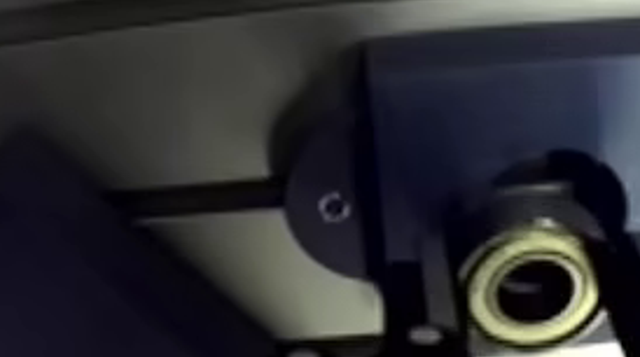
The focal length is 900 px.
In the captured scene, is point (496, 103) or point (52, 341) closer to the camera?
point (496, 103)

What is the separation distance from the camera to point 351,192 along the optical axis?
0.205m

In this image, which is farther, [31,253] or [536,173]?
[31,253]

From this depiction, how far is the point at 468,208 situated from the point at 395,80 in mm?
31

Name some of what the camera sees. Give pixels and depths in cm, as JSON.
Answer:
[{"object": "glinting bearing", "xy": [491, 295], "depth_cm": 17.4}]

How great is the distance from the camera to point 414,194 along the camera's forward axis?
0.189 m

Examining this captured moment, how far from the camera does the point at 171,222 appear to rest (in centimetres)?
22.4

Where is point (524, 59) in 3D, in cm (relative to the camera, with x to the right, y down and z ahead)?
(4.2, -2.4, 17.9)

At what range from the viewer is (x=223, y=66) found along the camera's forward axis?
0.670 feet

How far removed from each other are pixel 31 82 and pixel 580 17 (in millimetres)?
129

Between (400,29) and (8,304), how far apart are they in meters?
0.127

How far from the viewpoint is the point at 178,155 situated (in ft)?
0.703

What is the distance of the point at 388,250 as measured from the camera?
196mm

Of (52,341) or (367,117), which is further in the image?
(52,341)

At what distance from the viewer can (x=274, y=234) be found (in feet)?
0.738

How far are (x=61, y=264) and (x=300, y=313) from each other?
0.210 ft

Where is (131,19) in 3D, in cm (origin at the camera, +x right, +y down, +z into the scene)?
(-4.4, -3.7, 20.4)

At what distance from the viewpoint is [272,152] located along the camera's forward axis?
21.4cm
